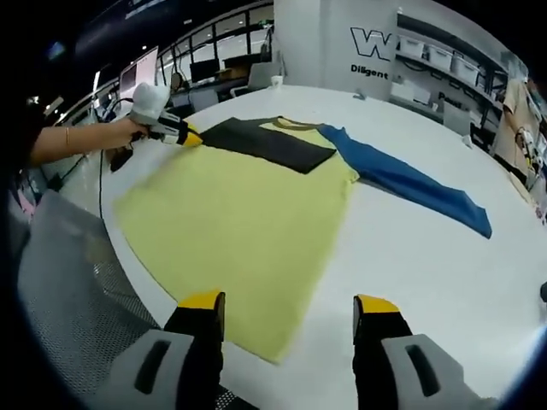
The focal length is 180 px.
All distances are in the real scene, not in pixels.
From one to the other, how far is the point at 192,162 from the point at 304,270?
0.29 metres

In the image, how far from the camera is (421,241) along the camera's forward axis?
0.575ft

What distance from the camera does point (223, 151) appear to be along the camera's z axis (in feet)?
1.07

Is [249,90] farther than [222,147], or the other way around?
[249,90]

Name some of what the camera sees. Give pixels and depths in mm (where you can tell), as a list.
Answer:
- yellow shirt (243,213): 215 mm
- white table (444,256)
- blue sleeve (414,182): 238 mm

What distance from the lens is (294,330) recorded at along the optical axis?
4.97 inches

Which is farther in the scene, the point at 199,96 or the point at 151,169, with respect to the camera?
the point at 199,96

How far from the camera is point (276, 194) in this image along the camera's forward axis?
0.24 meters

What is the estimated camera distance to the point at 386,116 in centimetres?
52.4

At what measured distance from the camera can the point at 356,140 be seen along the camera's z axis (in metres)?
0.35

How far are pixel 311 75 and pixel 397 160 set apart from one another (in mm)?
2449

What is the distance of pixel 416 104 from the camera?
4.145ft

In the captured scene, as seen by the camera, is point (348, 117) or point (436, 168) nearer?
point (436, 168)

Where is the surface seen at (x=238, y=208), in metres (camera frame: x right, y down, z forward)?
(-0.057, -0.006, 0.221)

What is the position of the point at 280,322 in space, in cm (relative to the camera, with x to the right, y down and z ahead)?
(-0.2, 9.1, 13.2)

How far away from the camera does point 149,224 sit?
21.0 cm

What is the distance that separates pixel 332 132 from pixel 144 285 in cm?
42.2

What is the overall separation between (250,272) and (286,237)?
2.10 inches
